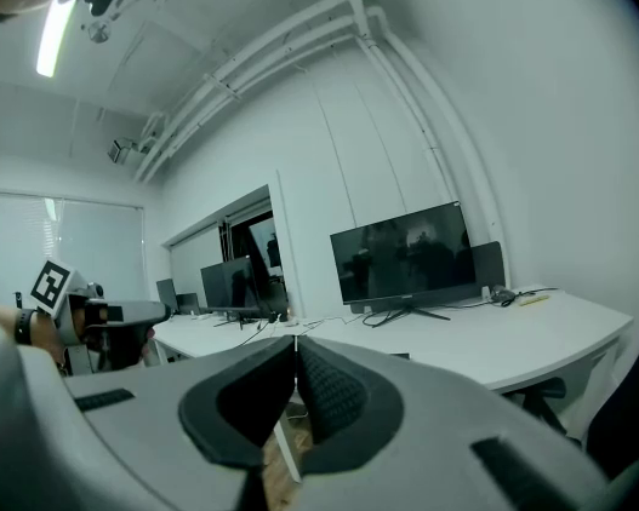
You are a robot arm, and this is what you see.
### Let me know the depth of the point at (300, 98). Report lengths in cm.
122.0

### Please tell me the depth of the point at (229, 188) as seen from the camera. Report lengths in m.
1.515

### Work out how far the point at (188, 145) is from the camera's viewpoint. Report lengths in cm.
190.4

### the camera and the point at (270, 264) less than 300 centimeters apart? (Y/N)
Y

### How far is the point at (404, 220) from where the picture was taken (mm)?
781

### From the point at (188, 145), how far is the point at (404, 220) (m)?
2.822

